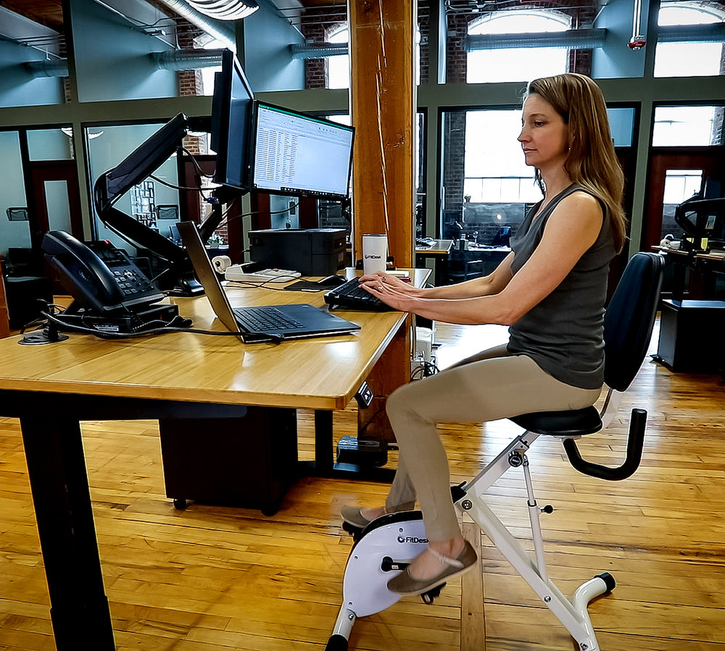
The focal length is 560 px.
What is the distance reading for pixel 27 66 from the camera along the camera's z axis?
8.20 metres

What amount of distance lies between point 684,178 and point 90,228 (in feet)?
24.6

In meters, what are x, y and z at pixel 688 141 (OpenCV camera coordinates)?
(3.94, -2.22, 6.82)

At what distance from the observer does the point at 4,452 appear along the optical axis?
273 cm

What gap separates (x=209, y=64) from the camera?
7879 mm

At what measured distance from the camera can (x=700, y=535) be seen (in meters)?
1.95

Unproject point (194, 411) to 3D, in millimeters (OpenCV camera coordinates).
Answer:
(-270, 138, 909)

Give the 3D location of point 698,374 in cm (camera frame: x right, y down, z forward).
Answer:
(234, 34, 392)

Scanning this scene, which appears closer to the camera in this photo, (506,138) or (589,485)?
(589,485)

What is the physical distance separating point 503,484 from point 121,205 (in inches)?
278

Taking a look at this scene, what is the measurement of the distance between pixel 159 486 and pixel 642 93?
635 cm

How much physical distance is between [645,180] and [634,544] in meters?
5.60

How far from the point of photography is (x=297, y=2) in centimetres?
717

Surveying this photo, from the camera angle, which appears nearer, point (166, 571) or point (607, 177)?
point (607, 177)

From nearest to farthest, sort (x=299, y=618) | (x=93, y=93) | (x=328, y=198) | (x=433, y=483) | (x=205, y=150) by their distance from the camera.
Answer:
(x=433, y=483) < (x=299, y=618) < (x=328, y=198) < (x=93, y=93) < (x=205, y=150)

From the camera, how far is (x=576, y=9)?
712 centimetres

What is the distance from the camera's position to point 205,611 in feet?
5.19

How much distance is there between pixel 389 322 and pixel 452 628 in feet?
2.81

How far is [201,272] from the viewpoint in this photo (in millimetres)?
1238

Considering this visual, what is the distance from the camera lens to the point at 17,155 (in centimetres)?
772

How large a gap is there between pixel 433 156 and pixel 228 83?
214 inches

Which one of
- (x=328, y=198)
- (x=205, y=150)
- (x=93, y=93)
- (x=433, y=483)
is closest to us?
(x=433, y=483)
